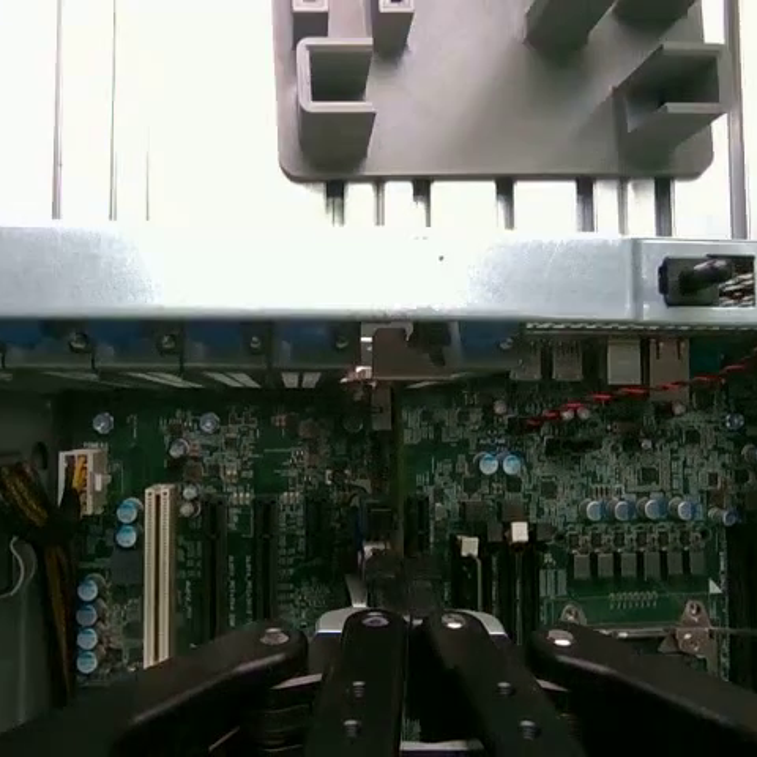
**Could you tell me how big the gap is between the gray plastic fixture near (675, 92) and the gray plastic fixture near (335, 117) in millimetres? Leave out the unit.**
117

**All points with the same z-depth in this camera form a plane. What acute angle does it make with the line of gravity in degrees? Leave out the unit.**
82

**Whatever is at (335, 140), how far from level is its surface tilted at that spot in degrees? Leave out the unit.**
85

